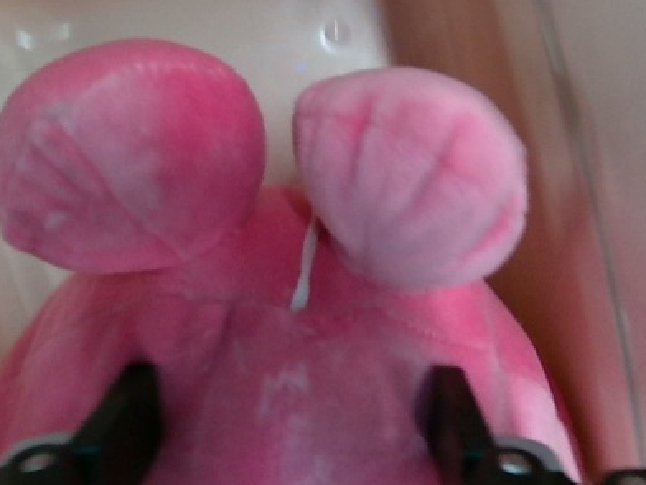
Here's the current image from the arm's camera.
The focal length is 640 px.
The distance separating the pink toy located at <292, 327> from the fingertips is 0.022m.
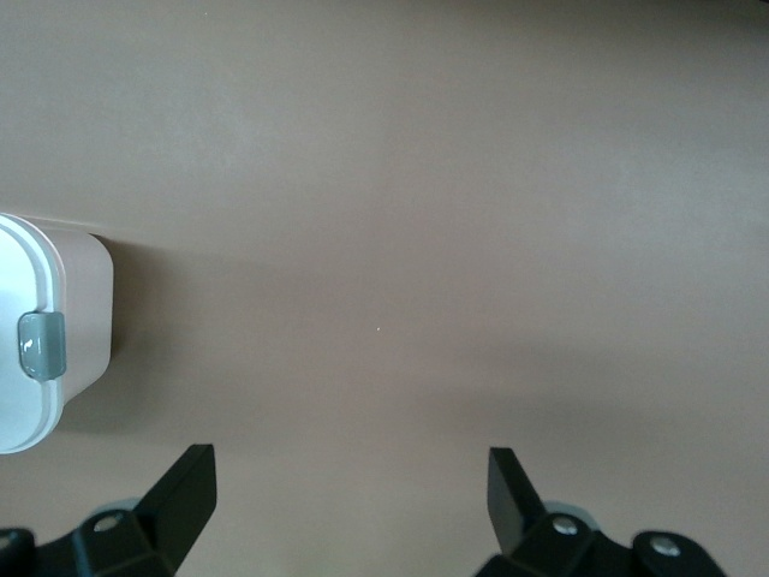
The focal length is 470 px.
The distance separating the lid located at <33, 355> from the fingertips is 0.430m.
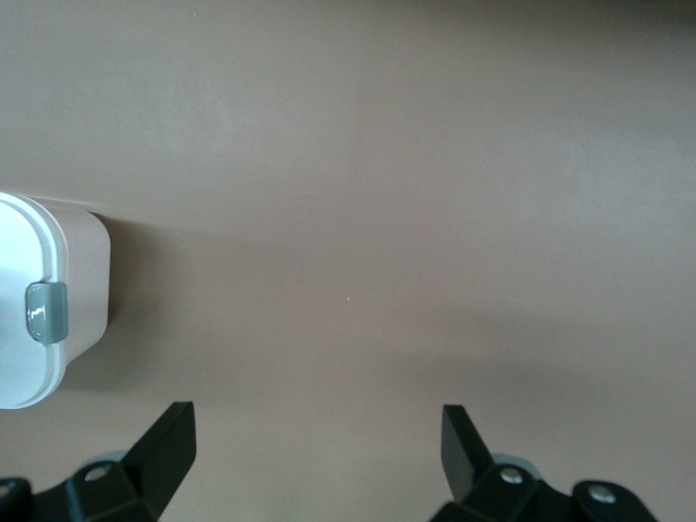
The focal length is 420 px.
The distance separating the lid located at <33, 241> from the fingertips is 0.428m.
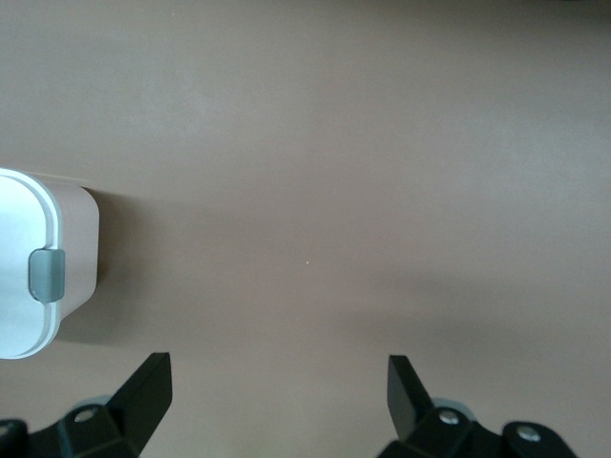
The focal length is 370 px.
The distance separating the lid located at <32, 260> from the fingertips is 0.426m.
